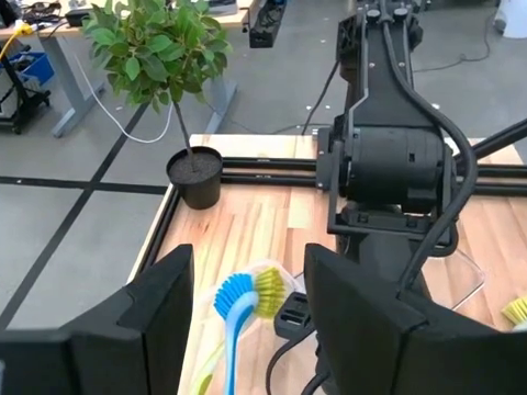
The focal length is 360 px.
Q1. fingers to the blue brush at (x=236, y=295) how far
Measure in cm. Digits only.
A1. 35.7

